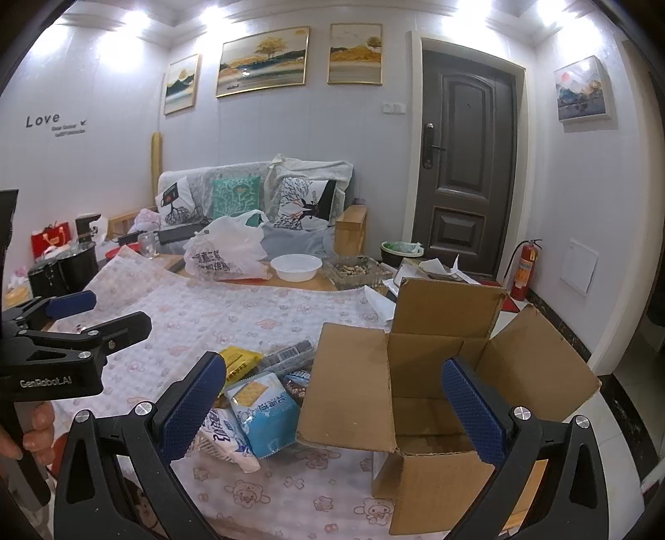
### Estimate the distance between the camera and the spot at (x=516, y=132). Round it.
148 cm

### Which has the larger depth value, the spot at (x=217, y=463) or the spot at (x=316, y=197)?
the spot at (x=316, y=197)

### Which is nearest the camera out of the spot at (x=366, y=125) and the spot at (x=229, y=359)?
the spot at (x=229, y=359)

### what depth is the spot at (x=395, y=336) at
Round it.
28 cm

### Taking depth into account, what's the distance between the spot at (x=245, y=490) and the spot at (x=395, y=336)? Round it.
25 cm

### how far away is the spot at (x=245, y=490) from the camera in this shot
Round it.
19 cm

